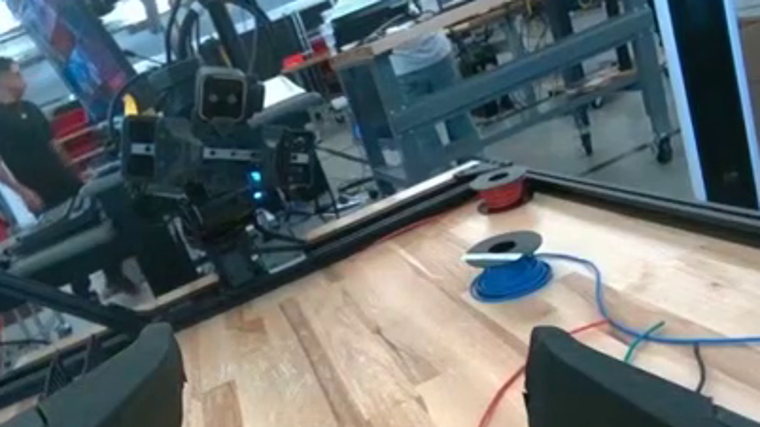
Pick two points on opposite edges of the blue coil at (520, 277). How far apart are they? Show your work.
True size ≈ 6.7 cm
Endpoints: (471, 293), (550, 268)
Size in the image = √((550 - 471)² + (293 - 268)²) = 83 px
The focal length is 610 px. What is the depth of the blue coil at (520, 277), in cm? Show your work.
Distance from the camera = focal length × true size / size in the image = 610 × 6.7 / 83 = 49.2 cm
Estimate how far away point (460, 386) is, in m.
0.406
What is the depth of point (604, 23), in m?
2.652
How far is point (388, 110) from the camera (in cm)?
254.8
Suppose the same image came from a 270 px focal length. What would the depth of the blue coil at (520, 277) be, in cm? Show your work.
Distance from the camera = focal length × true size / size in the image = 270 × 6.7 / 83 = 21.8 cm
